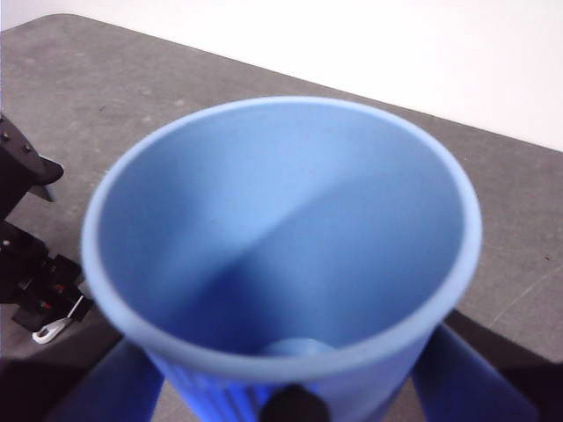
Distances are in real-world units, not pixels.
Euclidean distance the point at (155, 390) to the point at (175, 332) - 16 mm
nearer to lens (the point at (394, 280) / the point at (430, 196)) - the point at (430, 196)
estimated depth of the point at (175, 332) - 112 mm
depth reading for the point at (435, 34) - 647 mm
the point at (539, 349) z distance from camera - 421 mm
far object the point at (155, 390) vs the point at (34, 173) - the point at (34, 173)
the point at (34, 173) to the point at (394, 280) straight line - 276 mm
